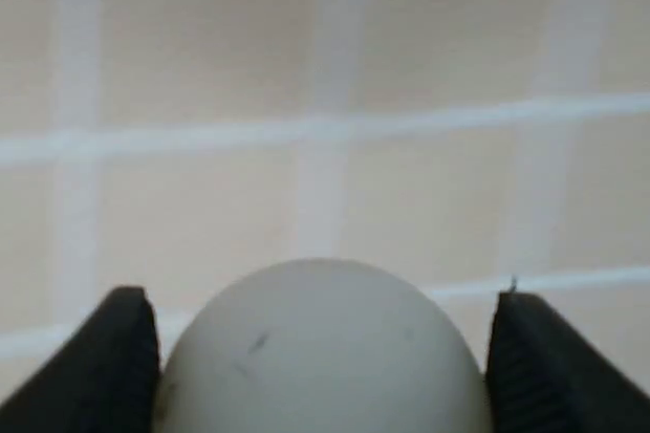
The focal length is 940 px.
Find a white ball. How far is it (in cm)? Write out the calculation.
Location: (323, 395)
Opposite edges: (163, 375), (481, 375)
Size in the image = 481 - 163 = 318 px
Real size ~ 3.7 cm
Distance = focal length * real size / size in the image = 940 * 3.7 / 318 = 10.9 cm
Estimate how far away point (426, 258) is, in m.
0.20
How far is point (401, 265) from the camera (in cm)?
19.8
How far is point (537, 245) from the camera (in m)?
0.20
